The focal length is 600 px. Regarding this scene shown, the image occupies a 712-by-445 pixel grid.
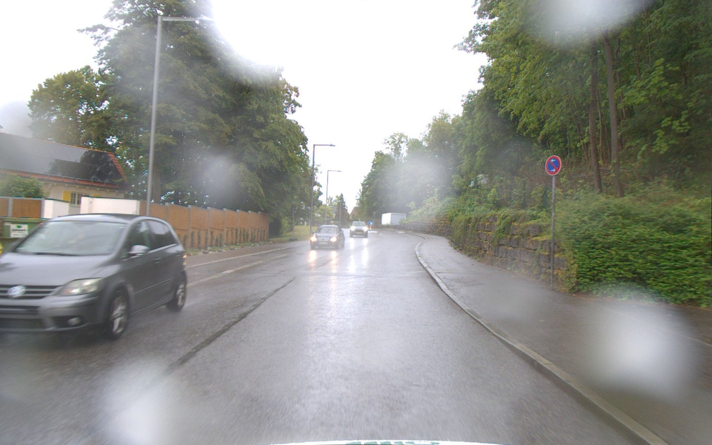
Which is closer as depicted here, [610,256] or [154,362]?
[154,362]

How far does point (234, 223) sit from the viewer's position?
32.5m

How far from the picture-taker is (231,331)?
842 cm

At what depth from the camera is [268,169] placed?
3736cm

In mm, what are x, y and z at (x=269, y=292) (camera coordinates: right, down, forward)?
(-2074, 1577, 13457)

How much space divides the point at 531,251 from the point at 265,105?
25.1 meters

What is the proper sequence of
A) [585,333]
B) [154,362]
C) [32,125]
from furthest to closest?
1. [32,125]
2. [585,333]
3. [154,362]

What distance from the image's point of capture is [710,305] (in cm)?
1071

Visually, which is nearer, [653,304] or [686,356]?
[686,356]

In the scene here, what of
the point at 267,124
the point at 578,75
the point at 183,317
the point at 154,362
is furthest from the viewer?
the point at 267,124

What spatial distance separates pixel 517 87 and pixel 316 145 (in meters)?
33.1

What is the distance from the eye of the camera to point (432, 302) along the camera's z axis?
12023mm

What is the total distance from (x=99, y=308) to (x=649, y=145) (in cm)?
1675

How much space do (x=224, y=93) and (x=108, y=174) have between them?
35.5 feet

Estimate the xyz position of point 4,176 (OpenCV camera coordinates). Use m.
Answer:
(-20.72, -2.34, 34.73)

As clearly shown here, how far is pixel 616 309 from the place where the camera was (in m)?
10.3

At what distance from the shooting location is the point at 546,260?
15169 millimetres

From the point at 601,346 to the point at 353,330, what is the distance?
3.34 metres

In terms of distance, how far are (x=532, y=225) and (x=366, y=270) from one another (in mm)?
5327

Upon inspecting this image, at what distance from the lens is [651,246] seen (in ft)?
37.5

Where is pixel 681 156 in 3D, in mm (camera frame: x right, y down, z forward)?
(10163, -1891, 19020)

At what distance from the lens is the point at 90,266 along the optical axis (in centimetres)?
770

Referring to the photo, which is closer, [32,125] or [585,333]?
[585,333]
